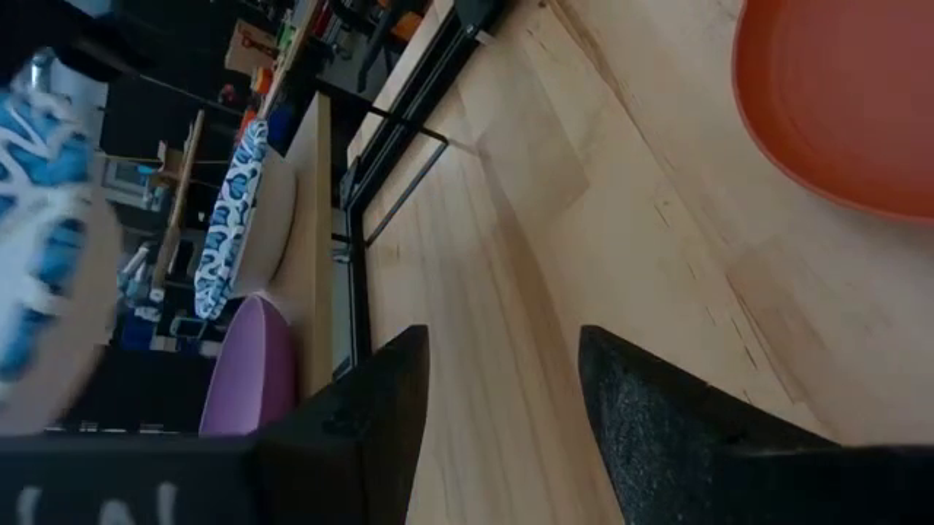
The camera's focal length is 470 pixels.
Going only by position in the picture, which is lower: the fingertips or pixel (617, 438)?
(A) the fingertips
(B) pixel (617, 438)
B

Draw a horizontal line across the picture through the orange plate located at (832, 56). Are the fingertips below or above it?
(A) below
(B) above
A

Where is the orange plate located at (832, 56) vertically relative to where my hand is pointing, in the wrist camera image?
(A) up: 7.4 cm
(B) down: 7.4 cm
A

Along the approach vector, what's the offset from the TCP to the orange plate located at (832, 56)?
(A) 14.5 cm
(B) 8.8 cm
A

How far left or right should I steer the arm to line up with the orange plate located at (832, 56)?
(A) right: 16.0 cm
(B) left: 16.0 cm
A

